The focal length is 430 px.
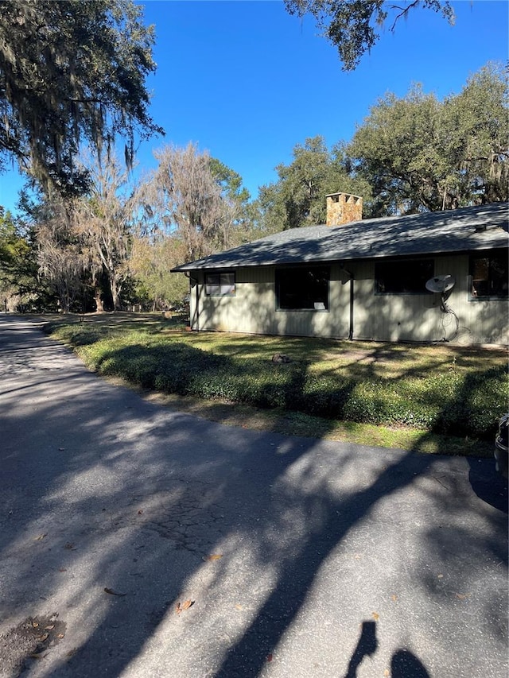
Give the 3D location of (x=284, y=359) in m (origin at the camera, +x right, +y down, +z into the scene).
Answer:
(0.62, 0.43, 8.93)

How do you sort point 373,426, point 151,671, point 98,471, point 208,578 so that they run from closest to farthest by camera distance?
point 151,671, point 208,578, point 98,471, point 373,426

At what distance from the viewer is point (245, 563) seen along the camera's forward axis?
8.24ft

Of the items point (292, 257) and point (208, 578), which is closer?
point (208, 578)

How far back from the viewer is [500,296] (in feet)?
35.1

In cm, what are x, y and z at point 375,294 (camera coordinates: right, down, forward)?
(356, -131, 1264)

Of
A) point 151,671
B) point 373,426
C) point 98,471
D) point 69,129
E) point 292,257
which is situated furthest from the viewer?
point 292,257

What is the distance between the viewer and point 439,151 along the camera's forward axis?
20.2m

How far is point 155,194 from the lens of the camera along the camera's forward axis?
2750cm

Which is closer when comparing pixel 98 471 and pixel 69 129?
pixel 98 471

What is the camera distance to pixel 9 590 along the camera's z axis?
7.50 feet

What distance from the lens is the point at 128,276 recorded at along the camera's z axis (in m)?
31.8

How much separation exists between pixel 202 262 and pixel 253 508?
1433 cm

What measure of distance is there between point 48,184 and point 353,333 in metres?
9.42

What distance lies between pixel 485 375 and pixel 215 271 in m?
11.8

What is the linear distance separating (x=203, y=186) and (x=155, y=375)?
859 inches

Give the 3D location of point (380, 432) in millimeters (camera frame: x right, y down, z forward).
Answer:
(1427, 1062, 4871)

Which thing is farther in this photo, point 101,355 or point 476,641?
point 101,355

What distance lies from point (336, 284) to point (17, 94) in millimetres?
9435

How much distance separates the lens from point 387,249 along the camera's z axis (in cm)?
1209

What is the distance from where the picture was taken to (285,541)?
8.96 feet

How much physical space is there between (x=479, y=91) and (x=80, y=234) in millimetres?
24550

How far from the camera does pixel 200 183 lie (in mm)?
26453
